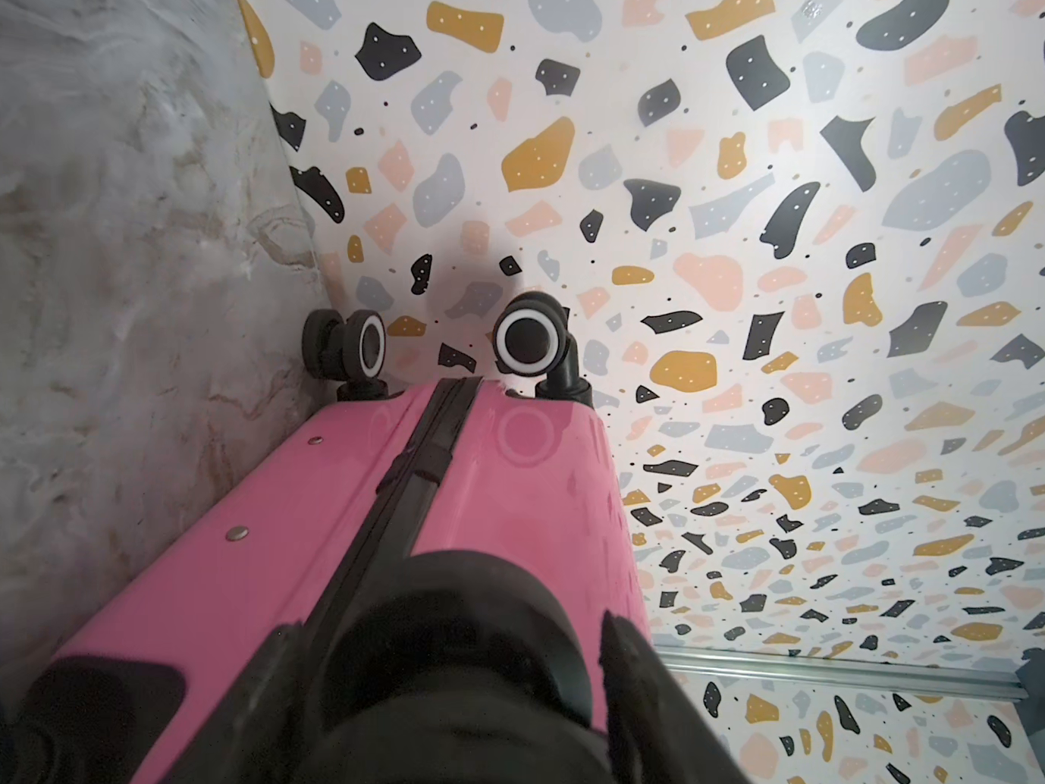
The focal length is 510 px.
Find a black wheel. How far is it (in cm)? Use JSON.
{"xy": [531, 333], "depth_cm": 33.3}
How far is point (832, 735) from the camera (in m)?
0.806
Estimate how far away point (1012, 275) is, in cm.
38.7
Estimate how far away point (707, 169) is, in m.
0.364
